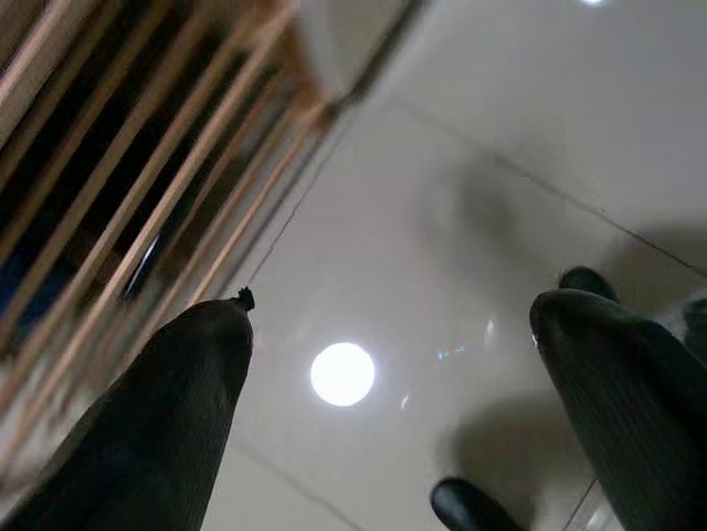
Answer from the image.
1. Find the distance between the tiled floor at <464, 167> and the camera.
(A) 66.9 cm
(B) 37.9 cm
A
2. From where this photo was taken, how far away is the point at <518, 139>?
(A) 39.6 cm
(B) 66.5 cm
(C) 14.1 cm
(D) 23.6 cm
B
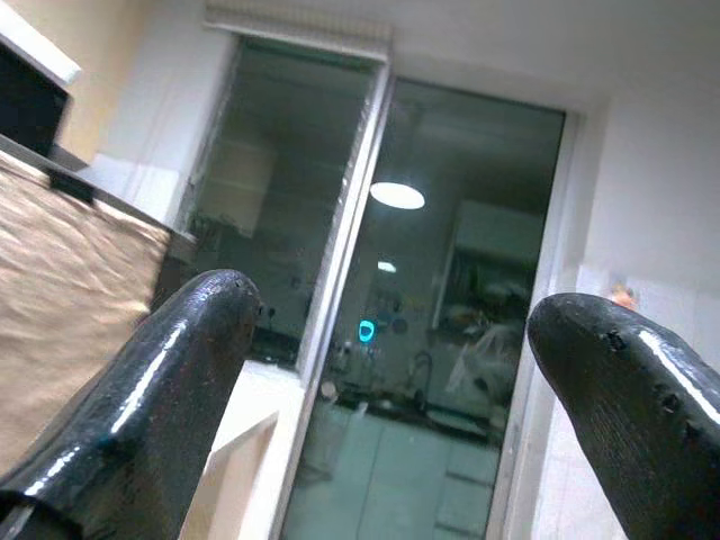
3. Find the distance between the point at <161, 239> and the camera.
(A) 57.1 cm
(B) 31.8 cm
A
4. From where this photo was taken, how far away is the beige cloth at <66, 258>?
(A) 42.3 cm
(B) 14.0 cm
(C) 29.3 cm
(D) 20.3 cm
A
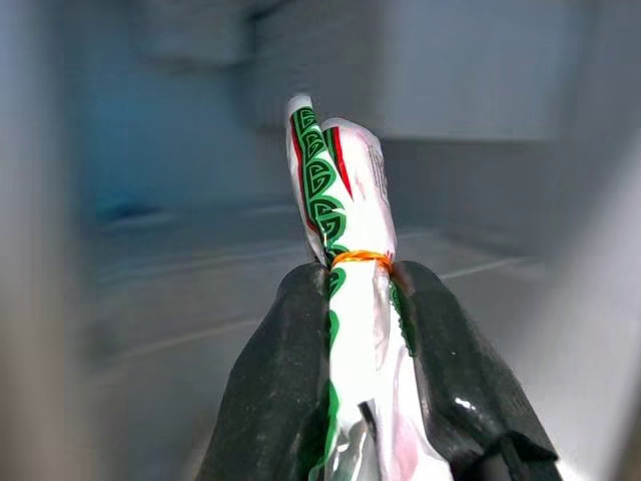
5. Find the distance between the white-and-green packet at <345, 190> and the camera.
(A) 9.5 cm
(B) 54.5 cm
(C) 30.5 cm
(D) 17.0 cm
A
6. From where this photo was taken, how far away is the point at <349, 300>?
(A) 2.4 cm
(B) 1.4 cm
(C) 4.2 cm
(D) 7.4 cm
D
